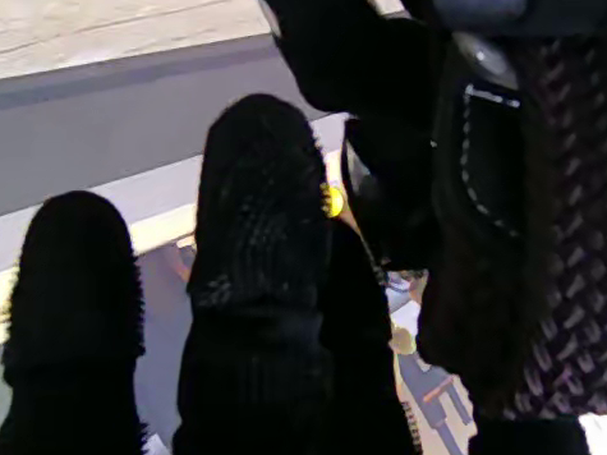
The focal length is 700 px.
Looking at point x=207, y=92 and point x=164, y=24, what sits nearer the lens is point x=164, y=24.
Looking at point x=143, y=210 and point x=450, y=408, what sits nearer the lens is point x=143, y=210.
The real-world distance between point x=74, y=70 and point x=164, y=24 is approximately 6.6 centimetres.
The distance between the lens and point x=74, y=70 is 47.3 centimetres.
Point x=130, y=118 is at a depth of 50.0 centimetres.
